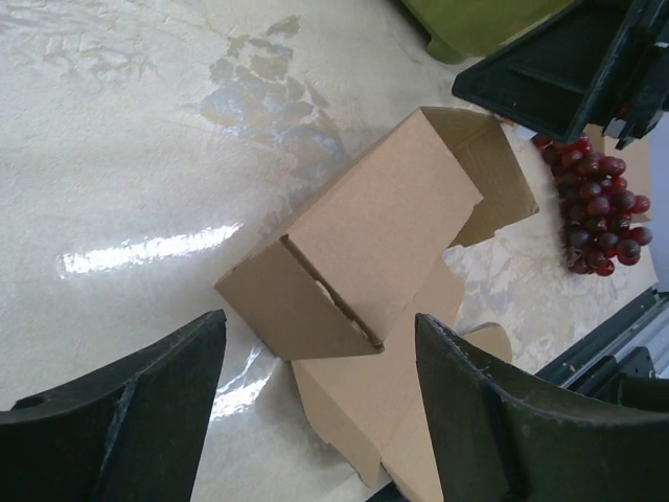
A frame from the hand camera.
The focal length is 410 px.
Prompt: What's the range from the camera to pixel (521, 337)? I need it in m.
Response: It's 0.387 metres away.

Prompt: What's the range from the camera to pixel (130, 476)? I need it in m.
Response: It's 0.081 metres away.

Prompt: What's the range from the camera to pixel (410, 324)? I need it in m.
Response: It's 0.310 metres away.

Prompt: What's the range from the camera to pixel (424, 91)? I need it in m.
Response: It's 0.368 metres away.

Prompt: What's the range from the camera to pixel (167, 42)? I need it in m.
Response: It's 0.241 metres away.

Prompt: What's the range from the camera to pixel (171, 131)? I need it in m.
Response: It's 0.234 metres away.

